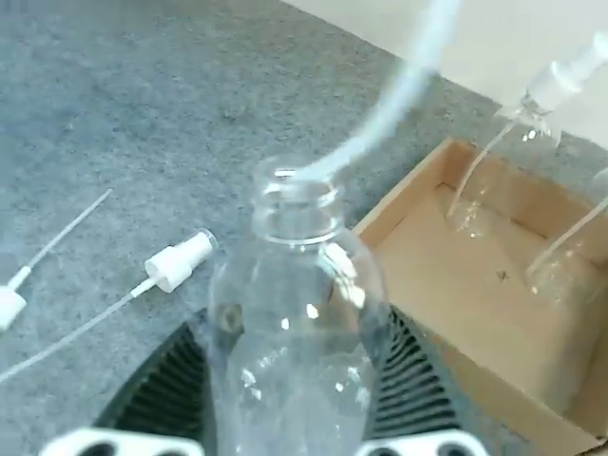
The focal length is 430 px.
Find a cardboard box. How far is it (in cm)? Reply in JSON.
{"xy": [526, 356], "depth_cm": 24.7}
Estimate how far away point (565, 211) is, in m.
0.291
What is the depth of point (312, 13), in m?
0.527
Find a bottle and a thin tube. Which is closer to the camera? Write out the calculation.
Bottle: pixel (520, 133), depth ≈ 25.1 cm
Thin tube: pixel (406, 89), depth ≈ 43.4 cm
Compare the depths: 25.1 < 43.4
Closer: bottle
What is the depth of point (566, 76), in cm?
21.8
